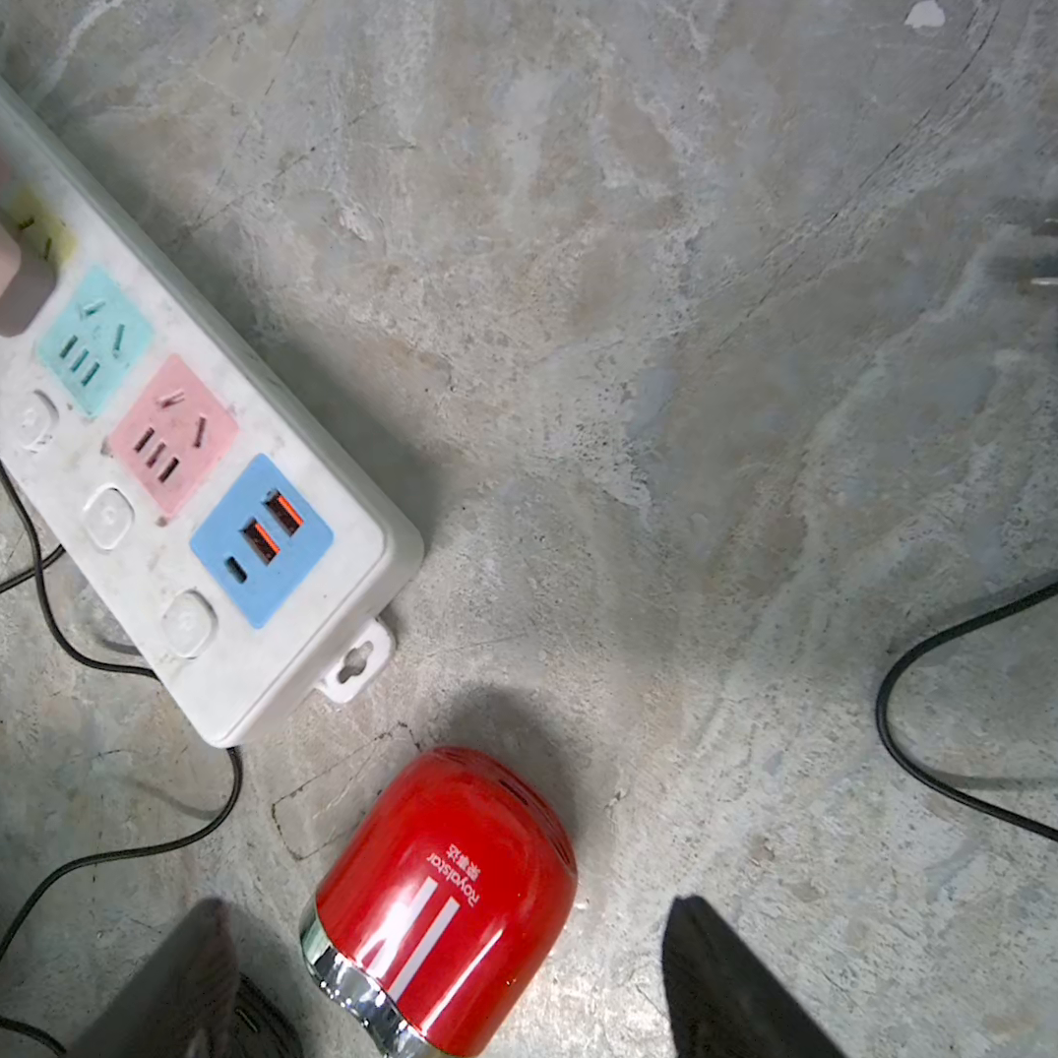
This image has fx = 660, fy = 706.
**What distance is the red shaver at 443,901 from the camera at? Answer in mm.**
163 millimeters

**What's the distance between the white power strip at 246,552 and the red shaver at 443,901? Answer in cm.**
9.9 centimeters

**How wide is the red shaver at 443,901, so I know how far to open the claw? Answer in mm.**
54 millimeters

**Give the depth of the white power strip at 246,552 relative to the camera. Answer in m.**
0.184 meters

